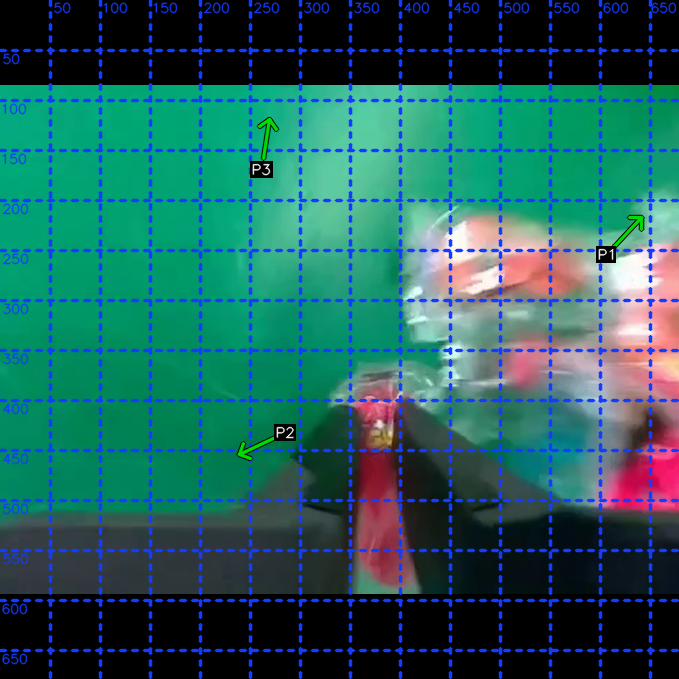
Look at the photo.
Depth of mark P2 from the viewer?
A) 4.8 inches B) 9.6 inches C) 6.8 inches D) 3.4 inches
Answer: A
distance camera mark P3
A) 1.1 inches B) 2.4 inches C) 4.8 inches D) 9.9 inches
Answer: C
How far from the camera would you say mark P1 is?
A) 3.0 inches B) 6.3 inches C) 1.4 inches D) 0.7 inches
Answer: B
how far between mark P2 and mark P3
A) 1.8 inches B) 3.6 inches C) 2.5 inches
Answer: B
